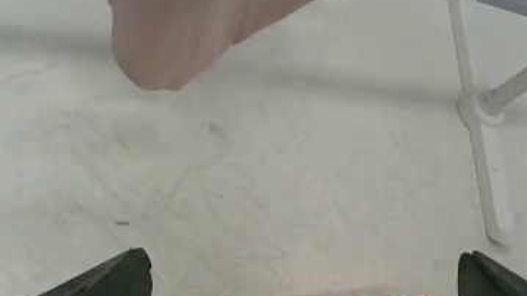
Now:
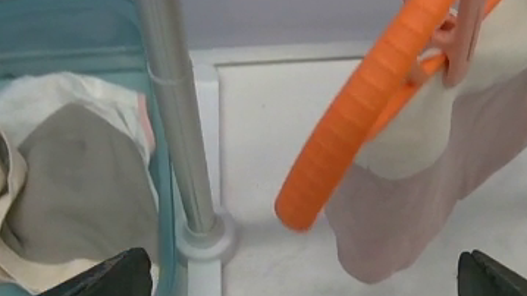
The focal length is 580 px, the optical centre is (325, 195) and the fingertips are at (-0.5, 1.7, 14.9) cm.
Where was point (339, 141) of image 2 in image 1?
out of view
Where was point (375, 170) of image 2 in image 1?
out of view
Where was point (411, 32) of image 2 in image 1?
out of view
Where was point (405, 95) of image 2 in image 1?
out of view
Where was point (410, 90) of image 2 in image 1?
out of view
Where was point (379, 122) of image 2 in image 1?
out of view
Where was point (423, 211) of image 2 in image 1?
[213, 1]
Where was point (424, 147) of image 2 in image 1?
out of view
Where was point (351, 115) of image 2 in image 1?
out of view
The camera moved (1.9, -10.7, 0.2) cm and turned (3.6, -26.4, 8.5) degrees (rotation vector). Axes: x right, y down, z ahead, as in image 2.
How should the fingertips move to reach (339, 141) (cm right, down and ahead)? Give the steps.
Match in image 1: out of view, so can't triangulate
Depth by eye ≈ 16.9 cm
Right of the camera = (x - centre x) × depth / focal length = (339 - 325) × 16.9 / 580 = 0.4 cm
Down from the camera = (y - centre y) × depth / focal length = (141 - 195) × 16.9 / 580 = -1.6 cm
From the fingertips = (right, down, depth) - fingertips = (0.4, -1.6, 16.9) - (-0.5, 1.7, 14.9) = (0.9, -3.3, 2.0) cm
If I closed now, would that point be between the fingertips? no
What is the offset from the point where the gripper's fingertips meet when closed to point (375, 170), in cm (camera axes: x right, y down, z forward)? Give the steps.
Match in image 1: out of view, so can't triangulate
Depth by eye ≈ 27.3 cm
Right of the camera = (x - centre x) × depth / focal length = (375 - 325) × 27.3 / 580 = 2.4 cm
Down from the camera = (y - centre y) × depth / focal length = (170 - 195) × 27.3 / 580 = -1.2 cm
From the fingertips = (right, down, depth) - fingertips = (2.4, -1.2, 27.3) - (-0.5, 1.7, 14.9) = (2.9, -2.9, 12.4) cm
If I closed now, would that point be between the fingertips? no
